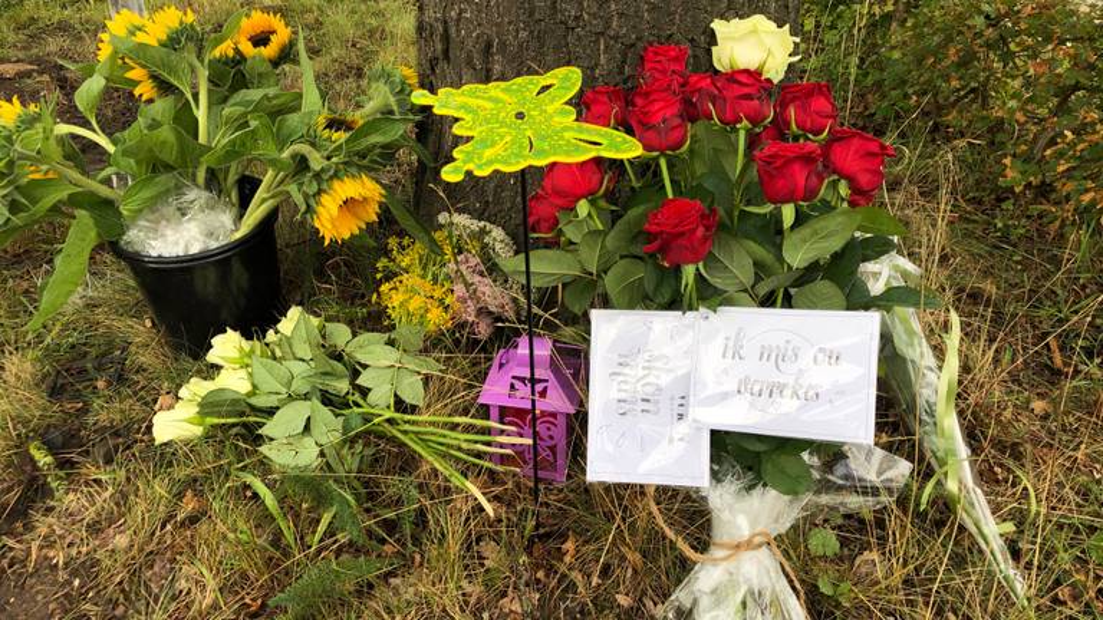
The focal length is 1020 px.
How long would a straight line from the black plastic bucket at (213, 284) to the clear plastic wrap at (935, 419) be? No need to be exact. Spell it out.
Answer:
thirty-two inches
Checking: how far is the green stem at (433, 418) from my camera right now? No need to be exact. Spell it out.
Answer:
forty-one inches
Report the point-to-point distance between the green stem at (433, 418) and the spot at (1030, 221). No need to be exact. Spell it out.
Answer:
thirty-six inches
